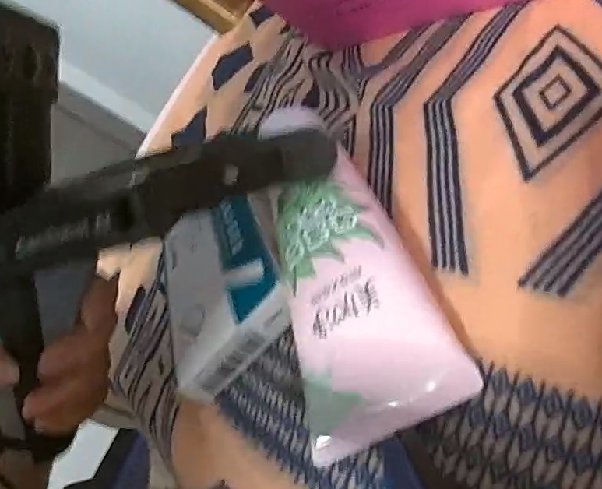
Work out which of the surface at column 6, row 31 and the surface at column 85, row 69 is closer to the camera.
The surface at column 6, row 31

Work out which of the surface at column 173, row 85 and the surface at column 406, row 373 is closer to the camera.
The surface at column 406, row 373

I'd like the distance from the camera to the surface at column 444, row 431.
About 112 mm

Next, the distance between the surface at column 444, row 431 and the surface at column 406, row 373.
About 18 mm

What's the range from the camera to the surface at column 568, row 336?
About 101 mm

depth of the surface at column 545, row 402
About 97 mm

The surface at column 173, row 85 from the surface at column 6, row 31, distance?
About 1129 mm

